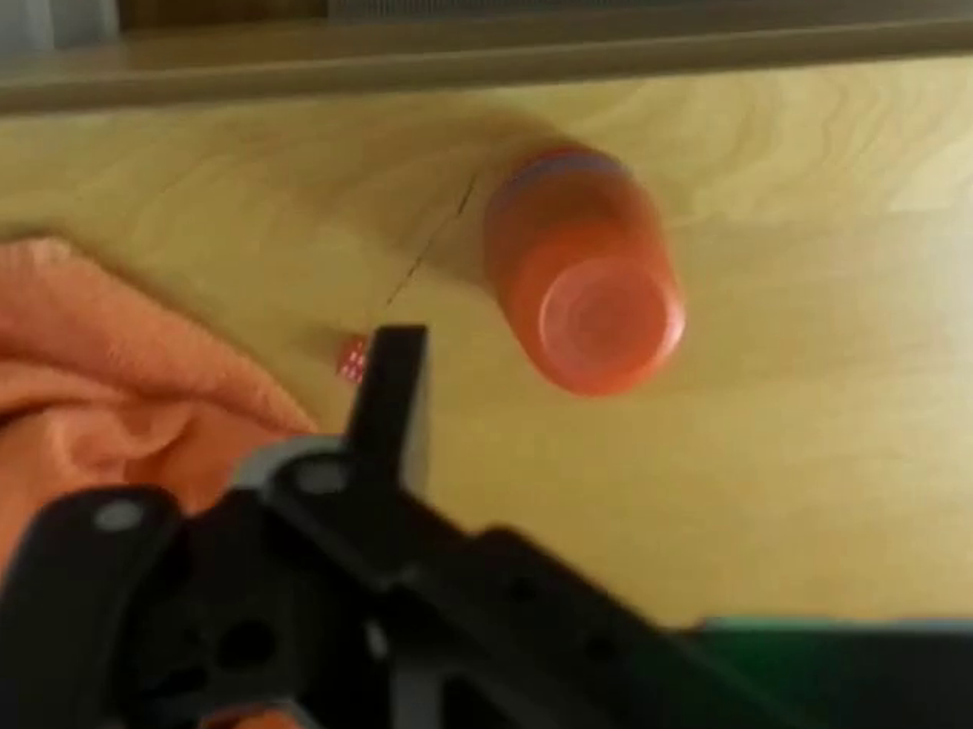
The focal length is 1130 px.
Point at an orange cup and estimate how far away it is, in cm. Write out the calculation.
Position in the image: (574, 243)
Edges: (499, 304), (663, 240)
Apparent size = √((663 − 499)² + (304 − 240)²) = 176 px
True size ≈ 6.3 cm
Distance from the camera = focal length × true size / apparent size = 1130 × 6.3 / 176 = 40.4 cm
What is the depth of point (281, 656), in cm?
11.5
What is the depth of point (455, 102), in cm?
48.0
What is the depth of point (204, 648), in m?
0.112
